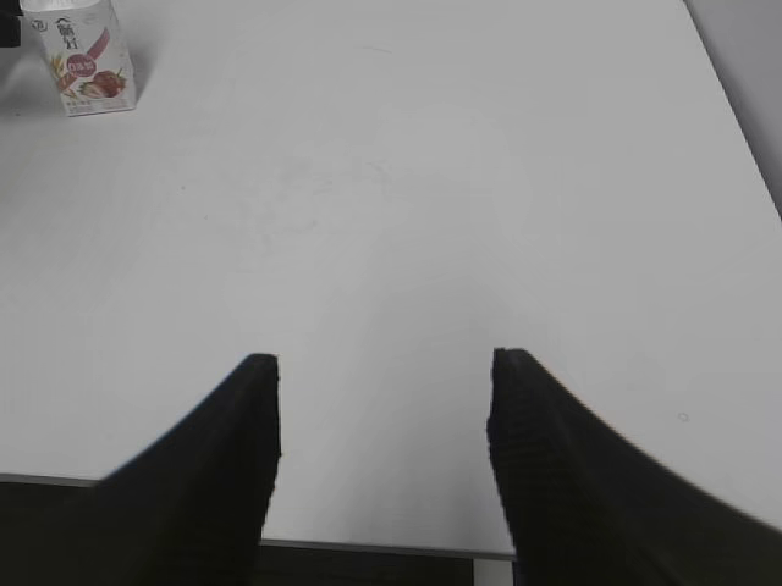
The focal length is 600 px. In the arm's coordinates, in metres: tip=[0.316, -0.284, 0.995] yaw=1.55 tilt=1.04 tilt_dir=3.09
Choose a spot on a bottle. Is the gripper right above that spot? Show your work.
Bottle: at (89, 61)
Where the gripper would land: (361, 577)
Error right in the picture ≈ -0.202 m
Error up in the picture ≈ 0.335 m
Picture right, in the arm's axes = (cos(yaw), sin(yaw)) = (cos(1.55), sin(1.55)) = (0.021, 1.000)
Picture up, in the arm's axes = (-sin(yaw), cos(yaw)) = (-1.000, 0.021)
Move = error right × picture right + error up × picture up = -0.202 × (0.021, 1.000) + 0.335 × (-1.000, 0.021) = (-0.339, -0.195) m
Target = tip + move = (0.316, -0.284) + (-0.339, -0.195) = (-0.023, -0.479) m
Distance to move = √((-0.339)² + (-0.195)²) = 0.391 m
Lined up (within 0.02 m)? 0.391 ≥ 0.02, so no
